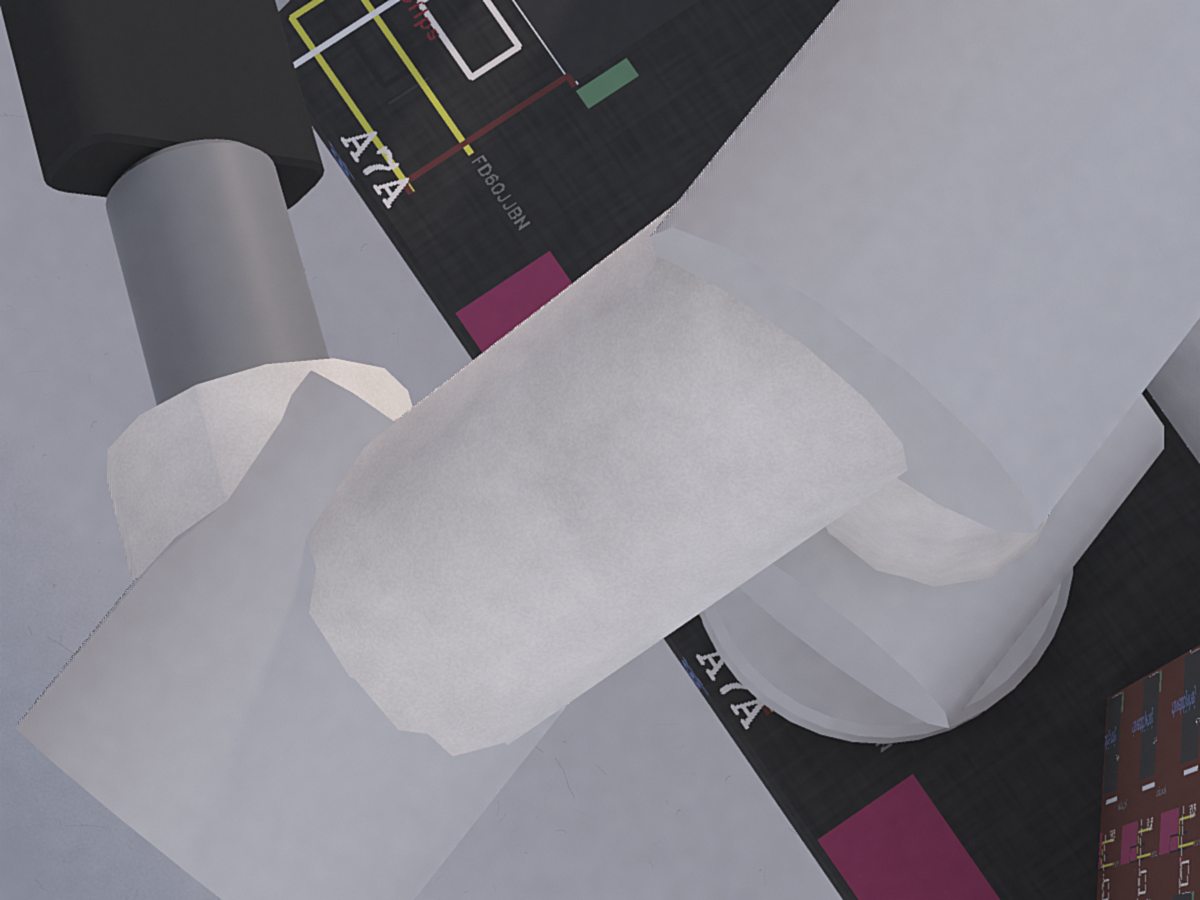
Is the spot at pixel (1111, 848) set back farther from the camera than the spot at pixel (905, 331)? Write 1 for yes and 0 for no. 1
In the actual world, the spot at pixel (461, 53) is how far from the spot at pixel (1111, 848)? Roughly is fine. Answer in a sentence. My estimate is 0.39 meters.
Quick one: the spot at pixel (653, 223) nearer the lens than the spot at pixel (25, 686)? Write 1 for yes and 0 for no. 1
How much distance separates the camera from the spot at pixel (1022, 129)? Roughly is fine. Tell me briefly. 0.67 meters or so.
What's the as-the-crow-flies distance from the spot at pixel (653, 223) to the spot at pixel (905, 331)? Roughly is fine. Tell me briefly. Around 0.10 meters.
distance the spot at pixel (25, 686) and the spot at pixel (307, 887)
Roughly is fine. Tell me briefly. roughly 1.21 meters
